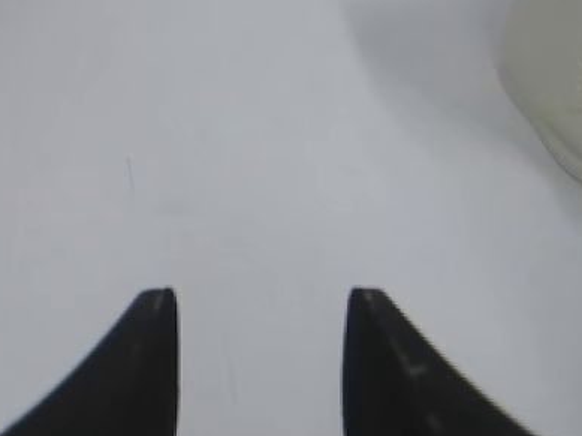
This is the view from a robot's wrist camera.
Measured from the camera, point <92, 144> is 47 centimetres away.
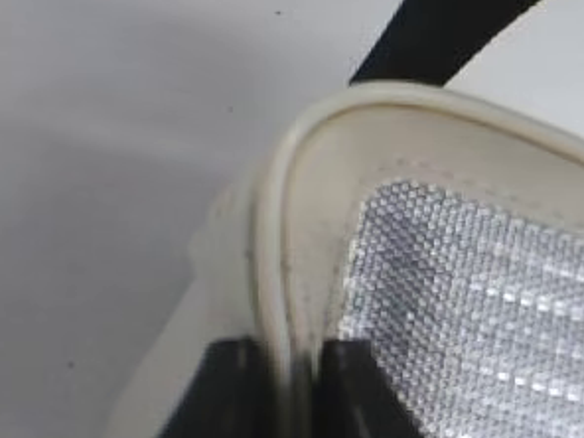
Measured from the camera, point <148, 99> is 27 centimetres away.
